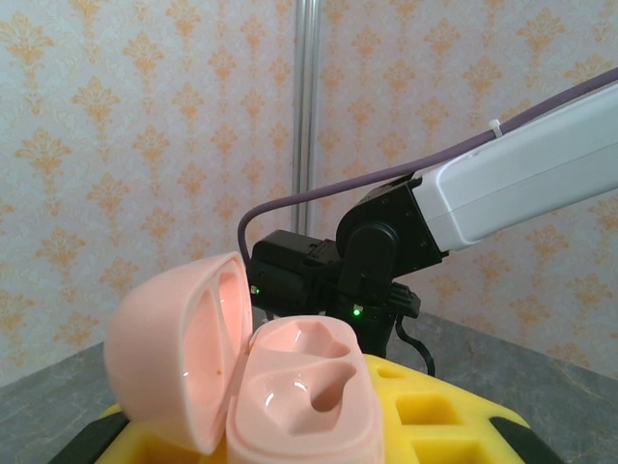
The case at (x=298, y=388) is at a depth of 63 millimetres.
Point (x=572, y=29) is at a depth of 522 millimetres.
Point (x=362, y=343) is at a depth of 293 millimetres.
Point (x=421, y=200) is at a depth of 241 millimetres.
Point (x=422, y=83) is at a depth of 656 millimetres.
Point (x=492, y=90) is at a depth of 595 millimetres.
